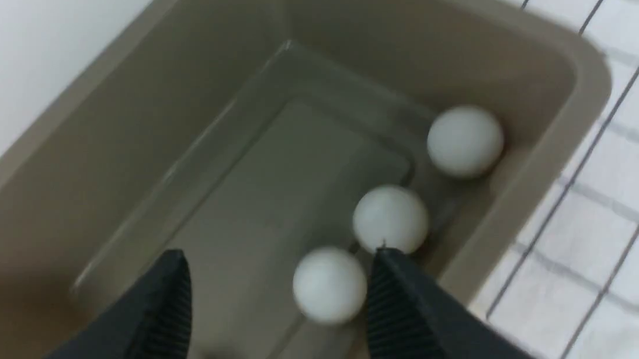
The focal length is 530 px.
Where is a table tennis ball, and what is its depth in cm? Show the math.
Position in the image: (328, 275)
Opposite edges: (329, 247), (329, 324)
Size in pixels = 324 - 247 = 77 px
Real size ~ 4.2 cm
Depth = focal length * real size / size in pixels = 530 * 4.2 / 77 = 28.9 cm
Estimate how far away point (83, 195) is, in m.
0.295
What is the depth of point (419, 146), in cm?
32.1
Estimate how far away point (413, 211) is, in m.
0.293
